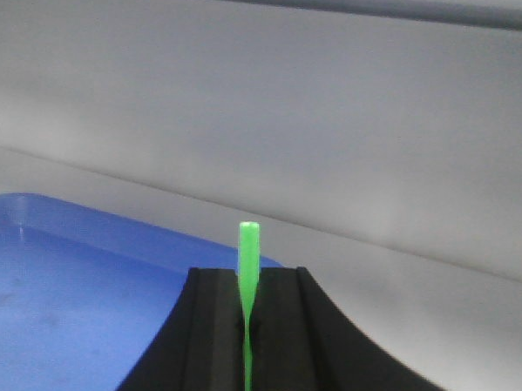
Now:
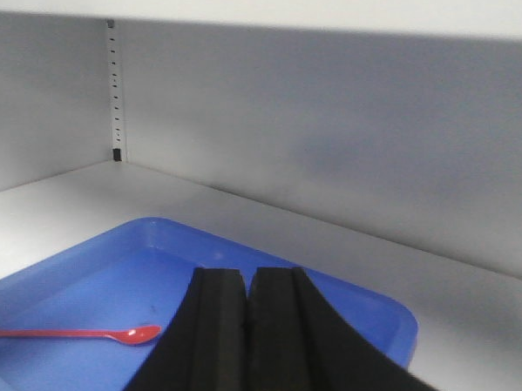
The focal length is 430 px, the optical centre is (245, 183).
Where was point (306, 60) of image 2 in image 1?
[193, 40]
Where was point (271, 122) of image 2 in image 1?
[158, 102]
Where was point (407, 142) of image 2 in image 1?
[287, 123]
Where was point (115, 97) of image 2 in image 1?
out of view
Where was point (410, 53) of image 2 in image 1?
[289, 38]
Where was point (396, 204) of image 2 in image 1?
[278, 183]
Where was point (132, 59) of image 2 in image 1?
[4, 31]
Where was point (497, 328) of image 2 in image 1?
[363, 286]
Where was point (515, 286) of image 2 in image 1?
[379, 252]
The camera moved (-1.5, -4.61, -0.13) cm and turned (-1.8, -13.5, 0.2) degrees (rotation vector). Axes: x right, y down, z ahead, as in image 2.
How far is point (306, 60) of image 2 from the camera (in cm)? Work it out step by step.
Same point in image 1: (193, 40)
Lens distortion: small
With the camera's turn undone = (193, 40) rotated by (1.8, 13.5, -0.2) degrees = (294, 25)
Parallax in y = 25 - 60 = -35 px
Pixels from centre = 25 - 183 = -158 px
Depth = (focal length * move down - pixels from centre * move ahead) / parallax = (430 * (-4.61) - (-158) * (-0.13)) / (-35) = (-1982.3 - 20.54) / (-35) = -2002.84 / (-35) = 57.2 cm
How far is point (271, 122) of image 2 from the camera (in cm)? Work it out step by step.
Same point in image 1: (158, 102)
Lens distortion: small
With the camera's turn undone = (158, 102) rotated by (1.8, 13.5, -0.2) degrees = (260, 90)
Parallax in y = 90 - 122 = -32 px
Pixels from centre = 90 - 183 = -93 px
Depth = (focal length * move down - pixels from centre * move ahead) / parallax = (430 * (-4.61) - (-93) * (-0.13)) / (-32) = (-1982.3 - 12.09) / (-32) = -1994.39 / (-32) = 62.3 cm
